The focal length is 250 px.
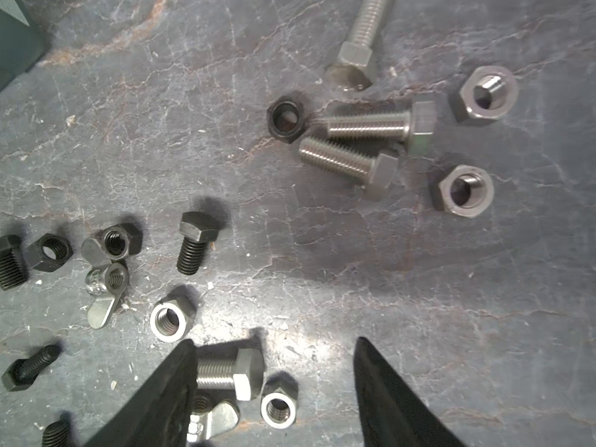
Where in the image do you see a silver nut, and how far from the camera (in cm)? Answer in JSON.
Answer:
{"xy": [278, 408], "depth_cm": 15.8}

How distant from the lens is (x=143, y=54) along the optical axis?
15.0 centimetres

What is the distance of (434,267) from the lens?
0.150 metres

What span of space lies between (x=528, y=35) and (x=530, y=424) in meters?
0.194

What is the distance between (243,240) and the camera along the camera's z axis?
155mm

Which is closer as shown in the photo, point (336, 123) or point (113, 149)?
point (336, 123)

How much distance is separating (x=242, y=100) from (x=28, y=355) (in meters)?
0.236

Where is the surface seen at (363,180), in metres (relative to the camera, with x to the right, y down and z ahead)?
(0.033, -0.021, 0.133)

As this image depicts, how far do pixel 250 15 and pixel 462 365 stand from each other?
22.6 cm

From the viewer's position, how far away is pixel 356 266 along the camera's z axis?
0.500 feet

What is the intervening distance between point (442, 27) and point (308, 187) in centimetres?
10.7

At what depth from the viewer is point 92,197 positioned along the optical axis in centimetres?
16.0

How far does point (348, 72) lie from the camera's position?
0.129m

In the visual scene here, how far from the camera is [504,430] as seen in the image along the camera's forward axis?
0.154 m

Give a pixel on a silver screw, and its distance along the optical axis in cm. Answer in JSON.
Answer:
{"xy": [229, 373], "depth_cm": 14.5}

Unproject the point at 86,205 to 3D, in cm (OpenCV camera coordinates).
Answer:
(-14.7, -1.1, 16.1)

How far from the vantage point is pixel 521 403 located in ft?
0.500

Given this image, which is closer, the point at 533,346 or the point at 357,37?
the point at 357,37
